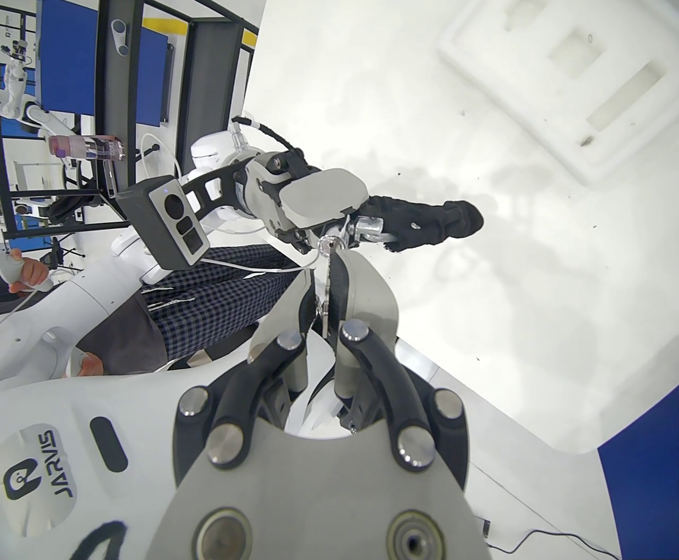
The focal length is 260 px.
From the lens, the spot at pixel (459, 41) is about 346mm away.
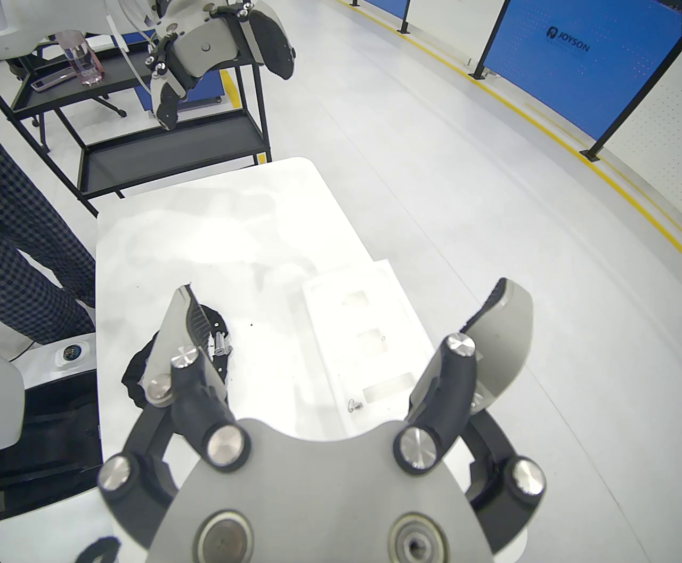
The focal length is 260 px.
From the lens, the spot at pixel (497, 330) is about 83mm away.
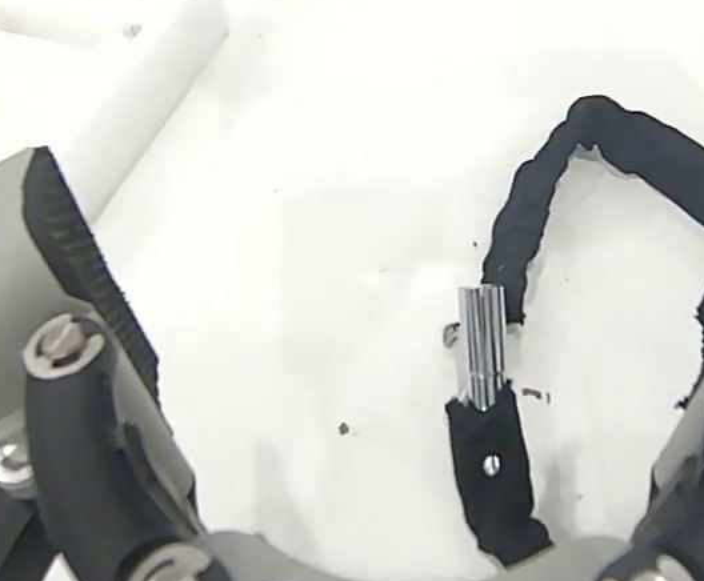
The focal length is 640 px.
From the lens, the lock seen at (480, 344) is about 260mm away.
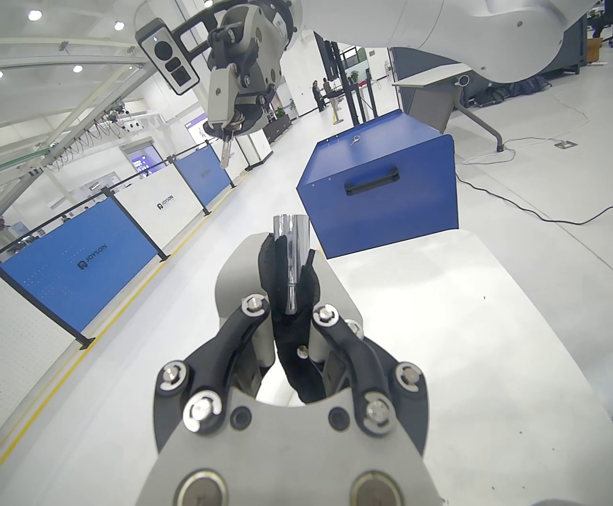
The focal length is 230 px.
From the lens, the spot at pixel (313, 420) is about 58mm away.
